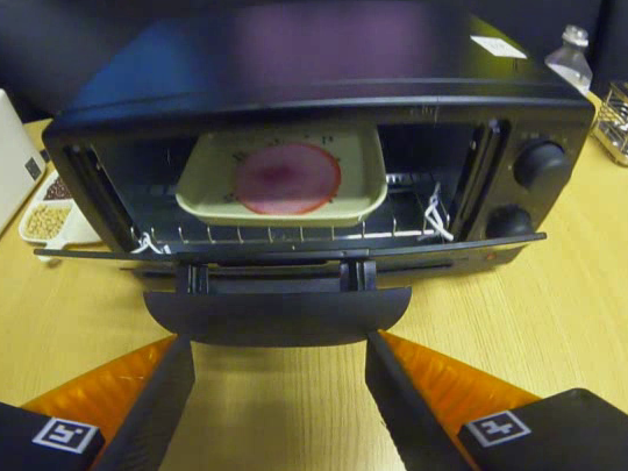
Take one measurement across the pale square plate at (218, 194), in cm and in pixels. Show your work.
Physical span ≈ 15.2 cm
Opposite edges: (180, 175), (384, 175)
Span in the image = 384 - 180 = 204 px
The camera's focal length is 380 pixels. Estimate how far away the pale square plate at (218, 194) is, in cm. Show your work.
Depth = focal length * physical span / span in the image = 380 * 15.2 / 204 = 28.3 cm
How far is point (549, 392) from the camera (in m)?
0.180
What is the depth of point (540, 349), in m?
0.212
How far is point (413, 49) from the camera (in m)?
0.202
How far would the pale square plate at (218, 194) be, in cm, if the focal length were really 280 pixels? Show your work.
Depth = focal length * physical span / span in the image = 280 * 15.2 / 204 = 20.9 cm
